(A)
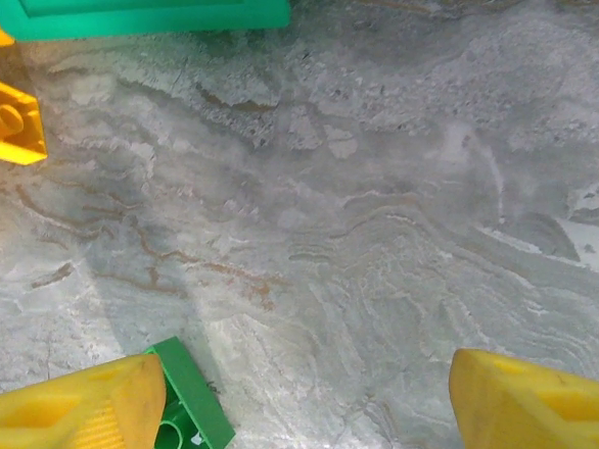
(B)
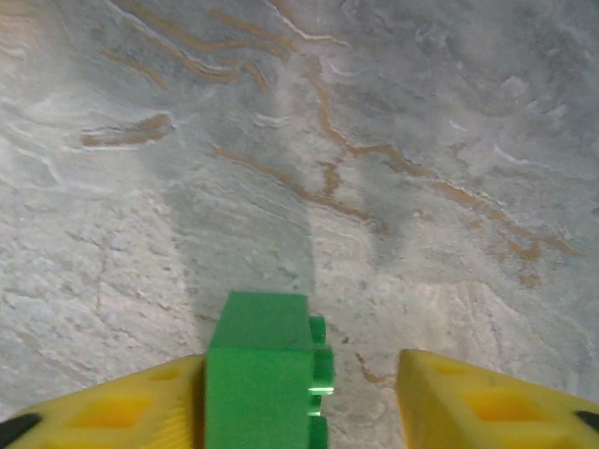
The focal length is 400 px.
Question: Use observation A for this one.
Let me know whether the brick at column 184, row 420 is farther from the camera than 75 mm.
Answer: Yes

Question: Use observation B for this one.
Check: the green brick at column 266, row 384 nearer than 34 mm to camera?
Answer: No

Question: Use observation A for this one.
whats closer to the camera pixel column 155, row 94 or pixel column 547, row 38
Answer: pixel column 547, row 38

